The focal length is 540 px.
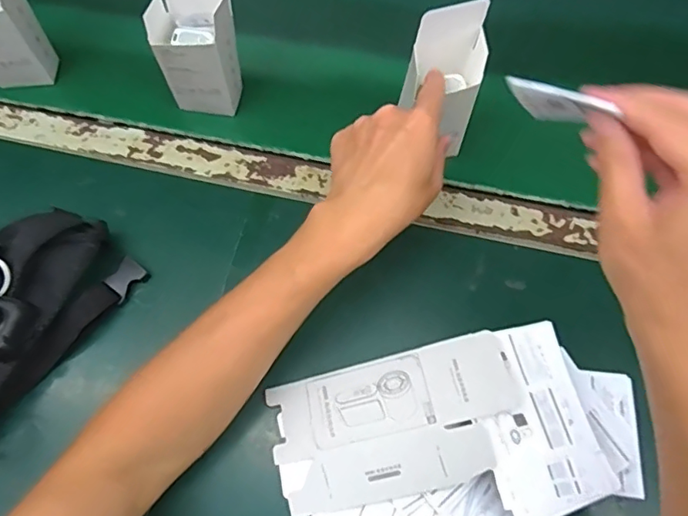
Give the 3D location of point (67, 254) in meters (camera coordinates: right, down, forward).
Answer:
(-0.239, -0.003, 0.451)

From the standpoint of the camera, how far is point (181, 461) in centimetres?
38.7

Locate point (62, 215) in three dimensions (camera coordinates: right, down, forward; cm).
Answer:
(-27.4, -4.2, 50.5)

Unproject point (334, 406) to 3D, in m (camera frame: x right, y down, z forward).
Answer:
(-0.008, 0.116, 0.430)

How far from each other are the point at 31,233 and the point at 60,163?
83 mm

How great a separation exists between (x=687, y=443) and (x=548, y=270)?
0.211 meters

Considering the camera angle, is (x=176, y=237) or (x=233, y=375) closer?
(x=233, y=375)

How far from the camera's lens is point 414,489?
402 millimetres

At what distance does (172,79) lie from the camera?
0.520 metres

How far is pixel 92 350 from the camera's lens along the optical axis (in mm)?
469

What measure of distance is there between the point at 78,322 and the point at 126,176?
0.157 meters

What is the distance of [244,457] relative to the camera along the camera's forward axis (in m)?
0.431

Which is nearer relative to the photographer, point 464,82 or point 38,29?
point 464,82

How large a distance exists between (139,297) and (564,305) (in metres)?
0.376

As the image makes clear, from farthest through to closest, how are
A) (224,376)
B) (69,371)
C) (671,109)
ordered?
(69,371) > (224,376) > (671,109)

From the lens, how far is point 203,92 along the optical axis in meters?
0.551

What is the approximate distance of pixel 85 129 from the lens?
55.2cm

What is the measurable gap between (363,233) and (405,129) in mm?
85

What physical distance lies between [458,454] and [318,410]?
4.31 inches

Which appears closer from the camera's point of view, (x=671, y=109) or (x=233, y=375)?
(x=671, y=109)

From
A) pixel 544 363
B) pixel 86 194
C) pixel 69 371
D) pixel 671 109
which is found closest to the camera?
pixel 671 109

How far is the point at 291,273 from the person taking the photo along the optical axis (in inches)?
15.04

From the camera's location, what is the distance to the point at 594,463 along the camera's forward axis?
1.300 feet
